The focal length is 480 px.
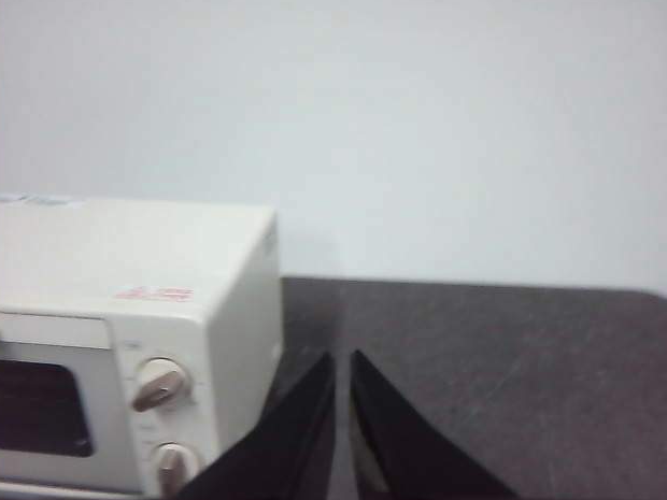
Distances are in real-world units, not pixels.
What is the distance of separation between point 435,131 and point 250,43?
0.898ft

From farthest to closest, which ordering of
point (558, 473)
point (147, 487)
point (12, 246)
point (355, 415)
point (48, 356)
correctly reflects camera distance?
1. point (558, 473)
2. point (12, 246)
3. point (147, 487)
4. point (48, 356)
5. point (355, 415)

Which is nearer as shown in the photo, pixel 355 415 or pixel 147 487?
pixel 355 415

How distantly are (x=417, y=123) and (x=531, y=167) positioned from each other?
17.4cm

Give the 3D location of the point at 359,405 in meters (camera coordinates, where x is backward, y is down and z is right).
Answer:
(-0.096, 0.031, 0.005)

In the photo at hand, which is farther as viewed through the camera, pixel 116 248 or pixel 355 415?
pixel 116 248

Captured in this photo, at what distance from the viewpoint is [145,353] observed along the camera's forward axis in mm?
320

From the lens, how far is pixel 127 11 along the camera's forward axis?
633mm

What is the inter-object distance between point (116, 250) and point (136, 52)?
0.377m

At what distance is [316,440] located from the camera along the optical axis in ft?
0.285

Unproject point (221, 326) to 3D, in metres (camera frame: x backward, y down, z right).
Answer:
(-0.336, 0.053, -0.078)

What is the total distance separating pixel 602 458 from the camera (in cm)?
45.8

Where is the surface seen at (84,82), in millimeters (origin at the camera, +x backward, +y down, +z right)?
(-673, -230, -341)

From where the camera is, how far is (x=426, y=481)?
0.226 ft

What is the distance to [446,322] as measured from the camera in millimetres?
666

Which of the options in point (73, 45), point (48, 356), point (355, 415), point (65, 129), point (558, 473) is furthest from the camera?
point (65, 129)

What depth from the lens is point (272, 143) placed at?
2.270 feet

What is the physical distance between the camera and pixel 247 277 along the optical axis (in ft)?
1.288

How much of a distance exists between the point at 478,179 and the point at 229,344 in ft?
1.550

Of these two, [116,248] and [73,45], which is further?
[73,45]

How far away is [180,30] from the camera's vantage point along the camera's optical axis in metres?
0.639

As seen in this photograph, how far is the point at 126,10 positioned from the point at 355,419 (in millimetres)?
687

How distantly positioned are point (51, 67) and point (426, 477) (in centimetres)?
77.1
